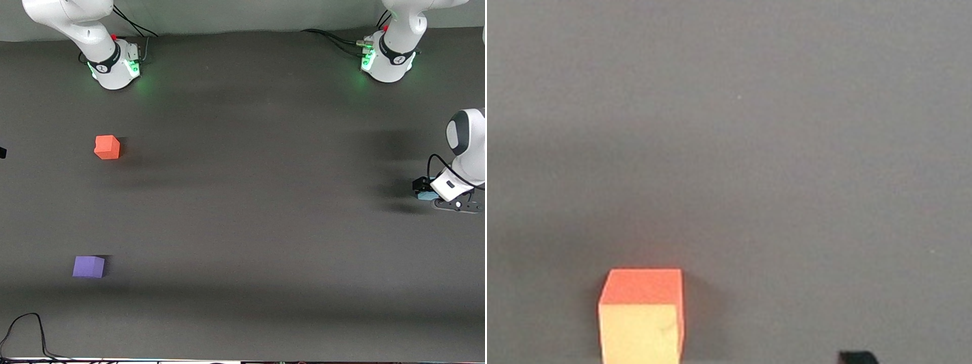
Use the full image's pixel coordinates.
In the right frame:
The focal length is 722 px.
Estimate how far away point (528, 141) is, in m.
0.591
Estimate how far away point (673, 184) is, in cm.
58.9
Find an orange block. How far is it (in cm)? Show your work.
Pixel: (642, 323)
Edges: (599, 322), (684, 322)
Apparent size = 684 - 599 = 85 px
True size ≈ 6.7 cm
Depth = focal length · true size / apparent size = 722 · 6.7 / 85 = 56.9 cm
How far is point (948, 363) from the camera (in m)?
0.607
